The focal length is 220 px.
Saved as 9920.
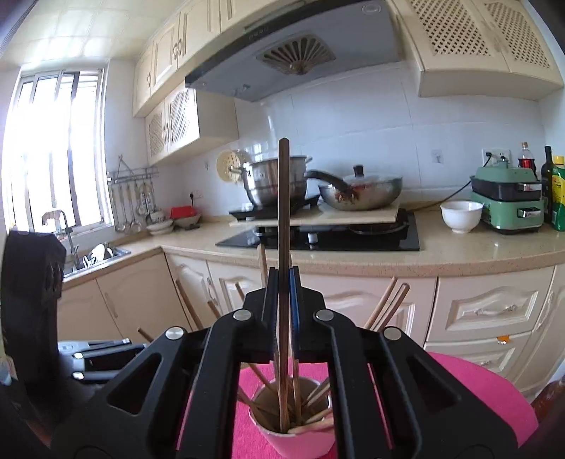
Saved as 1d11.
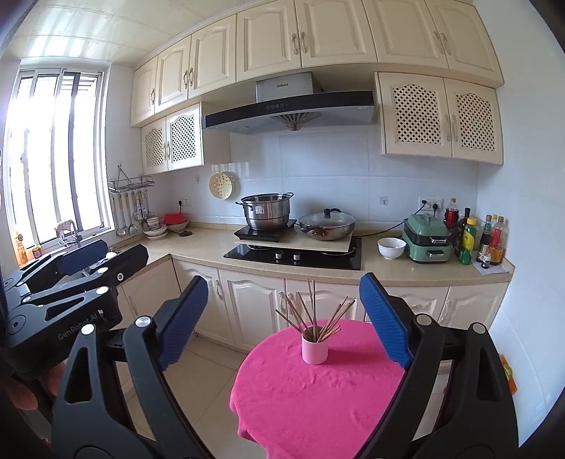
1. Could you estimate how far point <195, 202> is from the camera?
181.6 centimeters
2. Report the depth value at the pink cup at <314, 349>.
52.6 centimeters
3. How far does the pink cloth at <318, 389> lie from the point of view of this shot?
45.1 centimeters
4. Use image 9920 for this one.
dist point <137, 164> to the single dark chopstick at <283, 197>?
172.0 centimeters
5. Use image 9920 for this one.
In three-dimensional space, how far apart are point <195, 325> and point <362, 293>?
106.3 centimeters
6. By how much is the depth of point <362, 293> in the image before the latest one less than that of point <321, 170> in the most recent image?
87.7 centimeters
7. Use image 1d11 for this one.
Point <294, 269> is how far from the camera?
101.5 centimeters
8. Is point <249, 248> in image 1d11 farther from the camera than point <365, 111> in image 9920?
yes
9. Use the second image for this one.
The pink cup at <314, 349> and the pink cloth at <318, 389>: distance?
12.0 centimeters
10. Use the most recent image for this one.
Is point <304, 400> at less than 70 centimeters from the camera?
yes
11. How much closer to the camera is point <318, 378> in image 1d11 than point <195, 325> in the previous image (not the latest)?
62.7 centimeters
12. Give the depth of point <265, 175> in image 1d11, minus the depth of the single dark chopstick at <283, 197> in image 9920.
140.2 centimeters
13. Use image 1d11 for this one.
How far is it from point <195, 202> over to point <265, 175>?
73.4 centimeters
